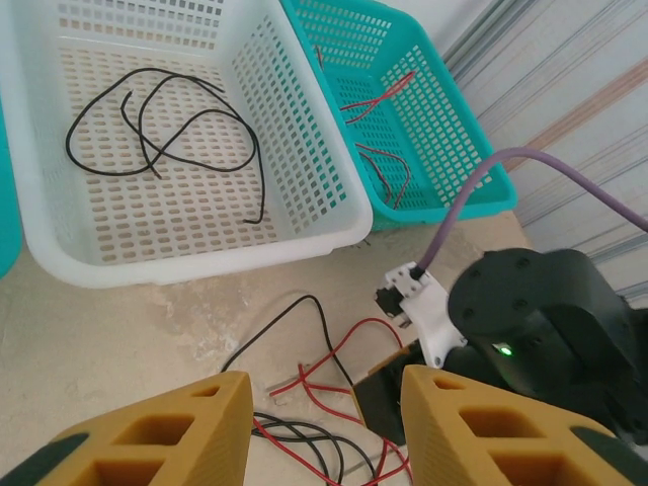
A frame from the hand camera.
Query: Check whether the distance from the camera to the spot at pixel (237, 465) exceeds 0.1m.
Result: No.
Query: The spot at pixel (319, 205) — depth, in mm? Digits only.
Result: 402
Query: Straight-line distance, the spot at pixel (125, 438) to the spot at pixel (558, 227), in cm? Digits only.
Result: 80.4
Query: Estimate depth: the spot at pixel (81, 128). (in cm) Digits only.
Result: 37.0
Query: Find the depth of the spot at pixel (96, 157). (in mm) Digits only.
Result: 365
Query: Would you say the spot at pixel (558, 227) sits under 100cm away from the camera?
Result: Yes.
